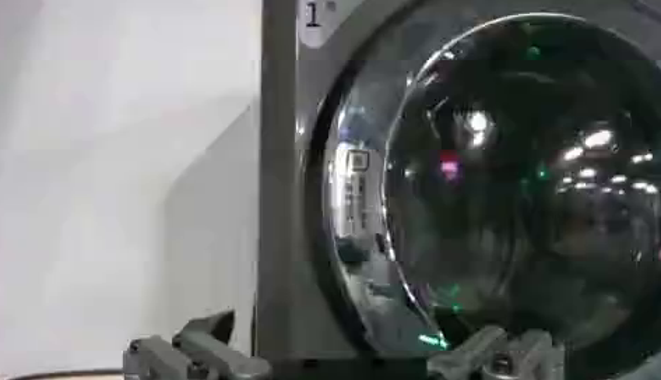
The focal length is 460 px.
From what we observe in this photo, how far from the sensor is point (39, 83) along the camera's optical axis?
1559 millimetres

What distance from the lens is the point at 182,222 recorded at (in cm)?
153.7

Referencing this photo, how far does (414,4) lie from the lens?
63.9cm

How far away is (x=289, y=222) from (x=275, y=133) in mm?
127

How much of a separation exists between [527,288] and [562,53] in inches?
13.27

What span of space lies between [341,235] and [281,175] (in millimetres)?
118

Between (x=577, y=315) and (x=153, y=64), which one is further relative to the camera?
(x=153, y=64)

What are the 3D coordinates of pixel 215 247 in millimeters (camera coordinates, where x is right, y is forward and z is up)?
(-386, 1535, -196)

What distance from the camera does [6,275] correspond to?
1441mm

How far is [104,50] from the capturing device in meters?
1.601

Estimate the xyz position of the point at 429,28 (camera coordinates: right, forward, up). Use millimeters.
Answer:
(132, 630, 215)

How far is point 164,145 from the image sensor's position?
1.575 metres

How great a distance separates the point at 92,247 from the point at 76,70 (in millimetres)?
617

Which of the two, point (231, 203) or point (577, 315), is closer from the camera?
point (577, 315)

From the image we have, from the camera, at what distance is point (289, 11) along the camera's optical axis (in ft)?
2.113

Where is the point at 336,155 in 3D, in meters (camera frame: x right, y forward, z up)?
(0.007, 0.601, 0.044)

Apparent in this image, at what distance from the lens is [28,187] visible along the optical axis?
149.7 cm

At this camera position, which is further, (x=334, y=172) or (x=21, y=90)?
(x=21, y=90)

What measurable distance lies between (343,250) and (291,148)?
0.508 ft

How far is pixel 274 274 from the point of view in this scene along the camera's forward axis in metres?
0.616

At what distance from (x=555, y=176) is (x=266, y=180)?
415 mm
